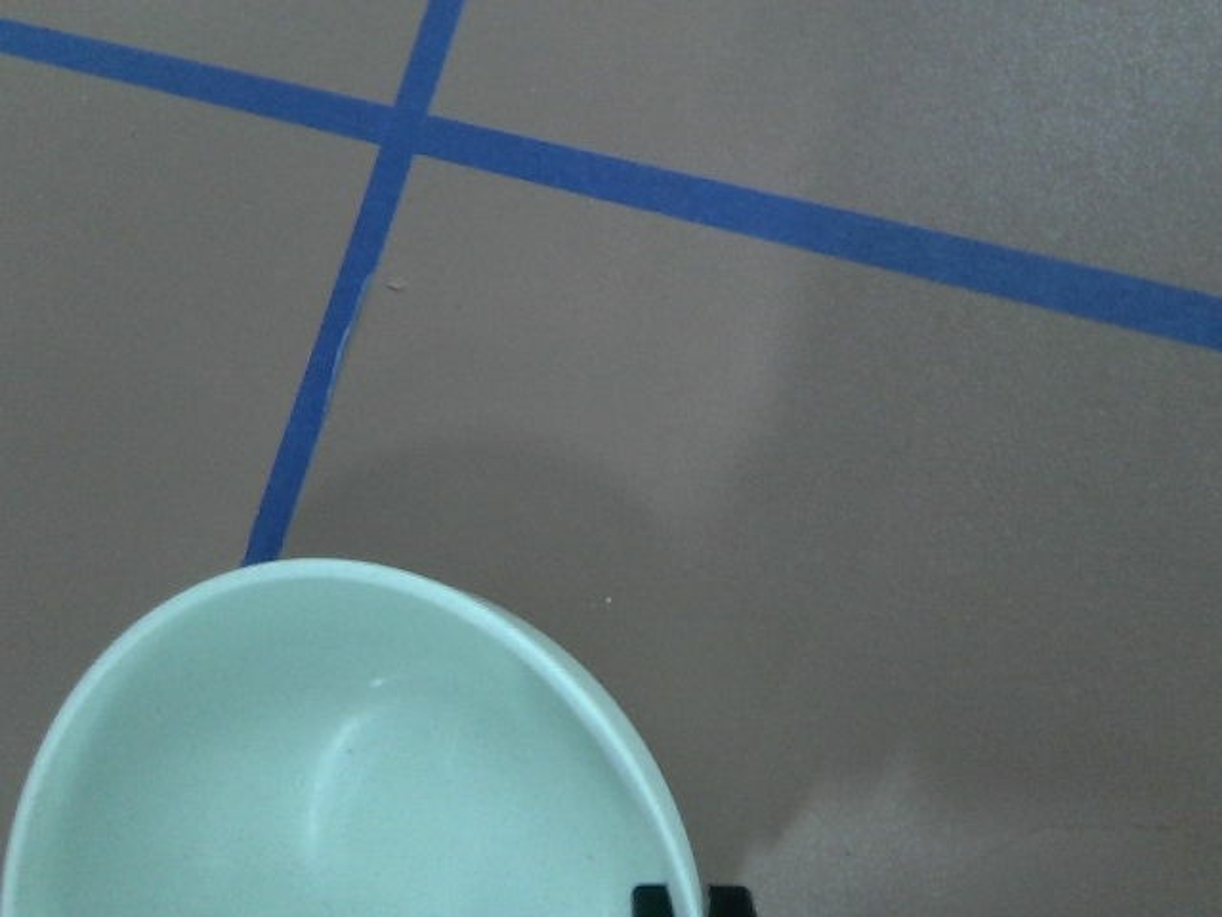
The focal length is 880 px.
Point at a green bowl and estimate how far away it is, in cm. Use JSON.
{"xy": [344, 765], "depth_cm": 19.9}
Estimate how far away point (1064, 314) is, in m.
0.17
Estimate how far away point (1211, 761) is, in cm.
16.1
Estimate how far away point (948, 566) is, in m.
0.18
